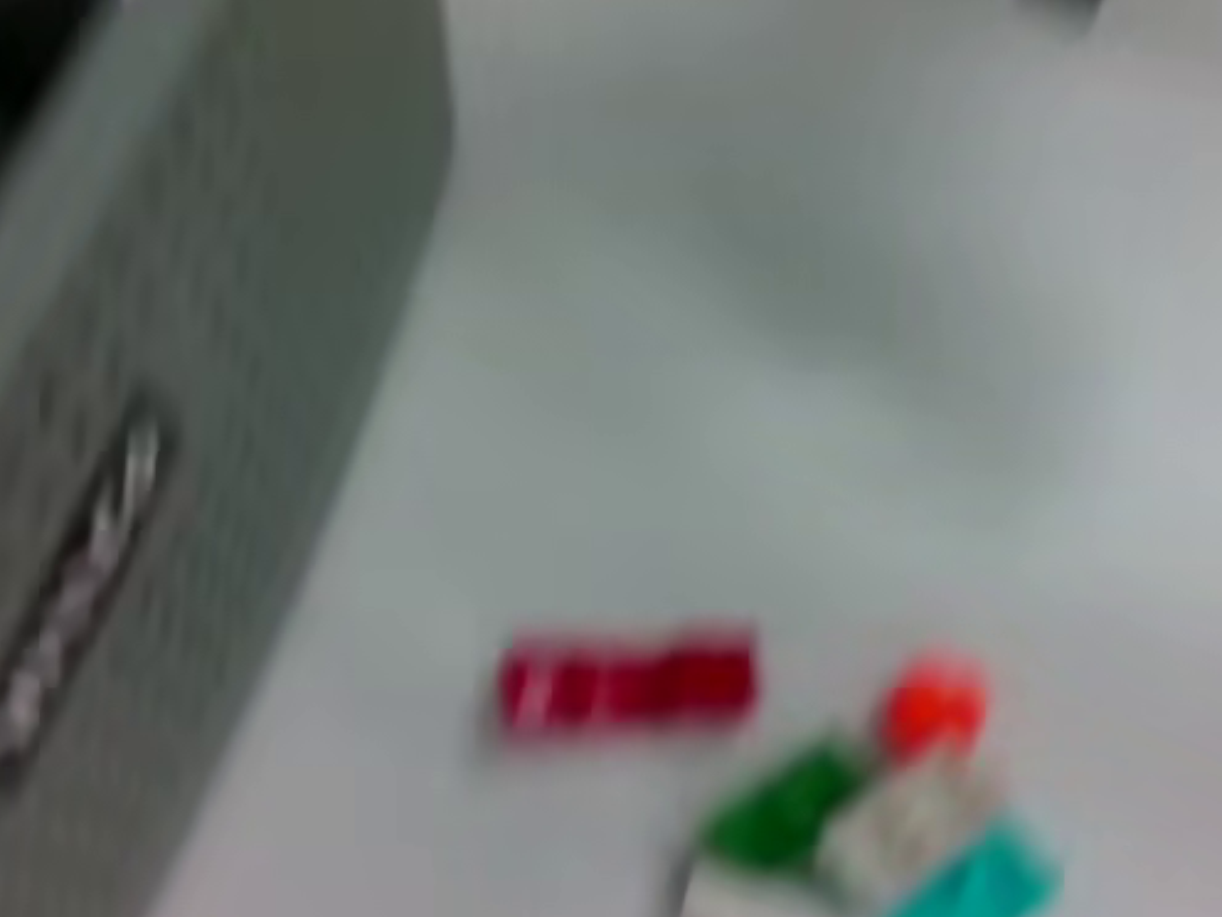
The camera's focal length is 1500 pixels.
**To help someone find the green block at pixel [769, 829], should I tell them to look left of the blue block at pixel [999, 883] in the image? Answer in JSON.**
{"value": "yes"}

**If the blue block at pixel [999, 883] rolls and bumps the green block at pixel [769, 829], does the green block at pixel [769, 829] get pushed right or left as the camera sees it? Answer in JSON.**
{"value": "left"}

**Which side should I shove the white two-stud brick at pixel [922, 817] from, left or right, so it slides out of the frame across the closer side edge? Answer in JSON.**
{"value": "left"}

